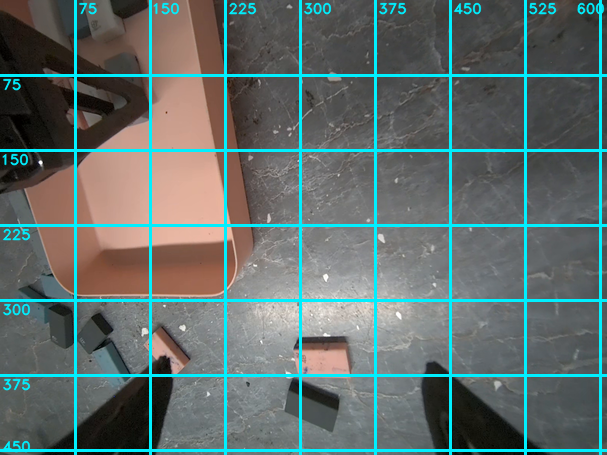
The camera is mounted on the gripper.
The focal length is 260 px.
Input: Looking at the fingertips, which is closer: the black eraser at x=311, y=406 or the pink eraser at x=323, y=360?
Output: the pink eraser
